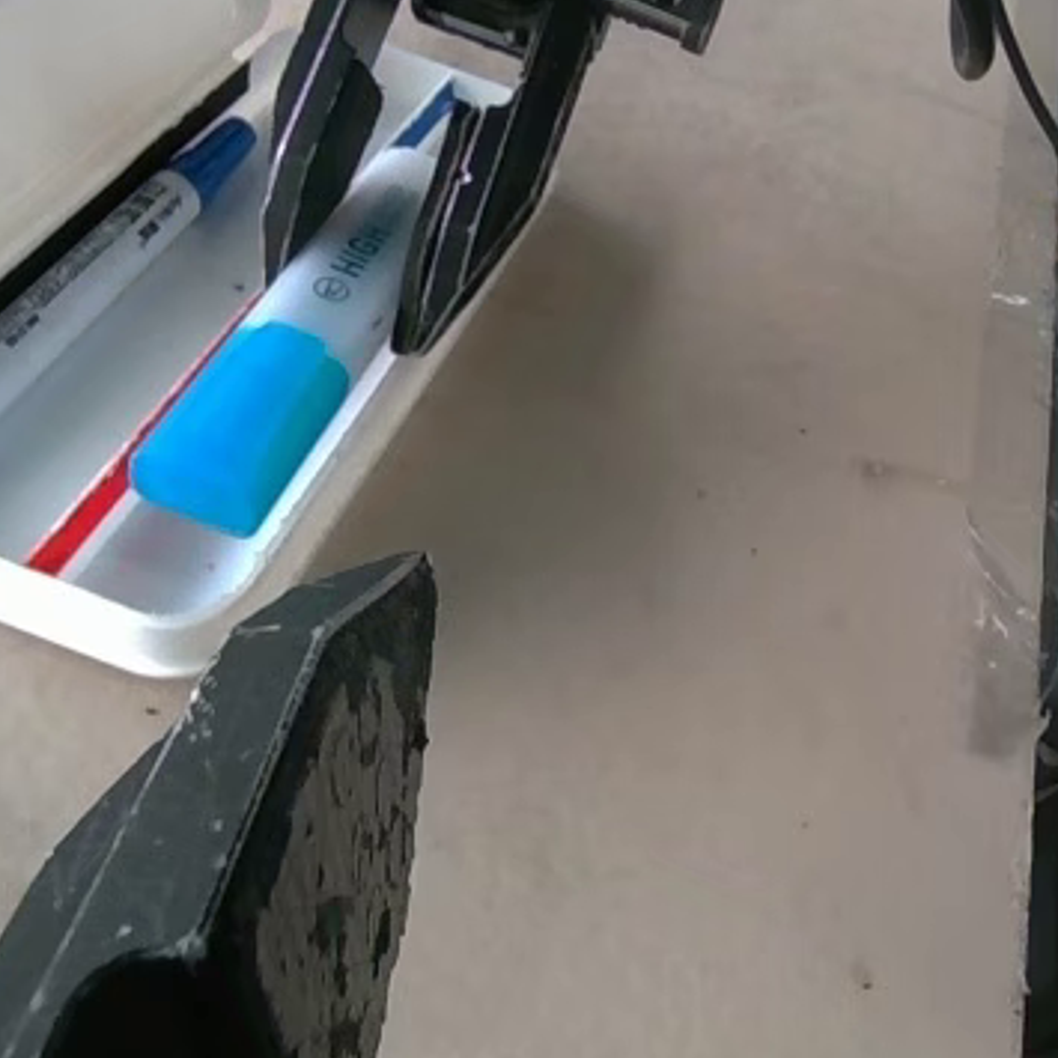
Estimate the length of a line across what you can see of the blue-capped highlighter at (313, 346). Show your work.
True size ≈ 2.3 cm
Endpoints: (255, 307), (356, 376)
Size in the image = √((356 − 255)² + (376 − 307)²) = 122 px
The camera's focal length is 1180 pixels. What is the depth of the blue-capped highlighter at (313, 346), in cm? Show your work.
Depth = focal length × true size / size in the image = 1180 × 2.3 / 122 = 22.2 cm
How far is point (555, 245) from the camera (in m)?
0.316
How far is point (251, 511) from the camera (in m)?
0.207
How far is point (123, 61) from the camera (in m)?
0.267
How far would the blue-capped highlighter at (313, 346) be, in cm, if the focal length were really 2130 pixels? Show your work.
Depth = focal length × true size / size in the image = 2130 × 2.3 / 122 = 40.2 cm
